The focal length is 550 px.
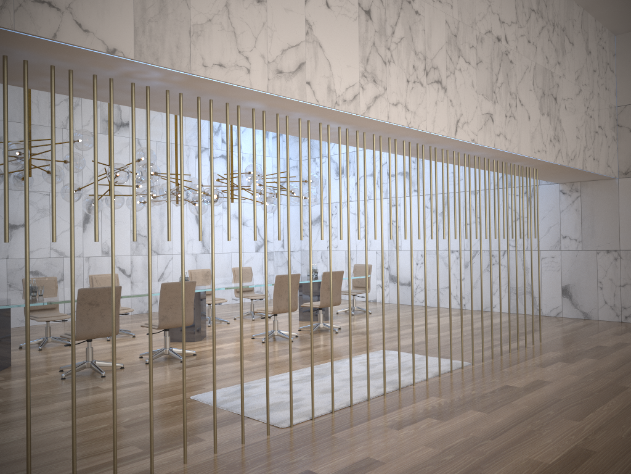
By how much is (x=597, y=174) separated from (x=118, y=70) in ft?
26.7

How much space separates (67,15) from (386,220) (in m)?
10.7

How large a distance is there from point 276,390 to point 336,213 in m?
9.19

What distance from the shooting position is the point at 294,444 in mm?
3932

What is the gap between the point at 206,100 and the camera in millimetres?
4011

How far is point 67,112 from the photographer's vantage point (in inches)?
421

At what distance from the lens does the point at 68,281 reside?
10.6 meters

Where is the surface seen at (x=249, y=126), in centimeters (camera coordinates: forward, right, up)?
(491, -59, 99)

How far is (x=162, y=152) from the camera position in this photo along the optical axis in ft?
39.9

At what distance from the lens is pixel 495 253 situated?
1113cm

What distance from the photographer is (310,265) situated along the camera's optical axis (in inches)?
176

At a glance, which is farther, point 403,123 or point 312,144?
point 312,144

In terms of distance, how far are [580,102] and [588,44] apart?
105cm

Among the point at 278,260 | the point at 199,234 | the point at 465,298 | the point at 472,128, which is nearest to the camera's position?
the point at 199,234

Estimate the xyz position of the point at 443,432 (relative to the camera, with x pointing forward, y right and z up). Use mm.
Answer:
(4128, 966, -1473)

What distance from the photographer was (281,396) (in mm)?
5099

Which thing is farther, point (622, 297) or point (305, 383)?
point (622, 297)

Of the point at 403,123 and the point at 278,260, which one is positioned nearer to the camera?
the point at 403,123

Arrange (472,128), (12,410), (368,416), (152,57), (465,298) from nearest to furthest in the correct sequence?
(152,57)
(368,416)
(12,410)
(472,128)
(465,298)

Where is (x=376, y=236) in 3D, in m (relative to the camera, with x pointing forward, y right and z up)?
(5.09, 0.57, 0.00)

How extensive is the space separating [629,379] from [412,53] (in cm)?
396

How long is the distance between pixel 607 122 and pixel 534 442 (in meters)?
7.12

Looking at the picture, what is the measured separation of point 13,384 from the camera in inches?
228
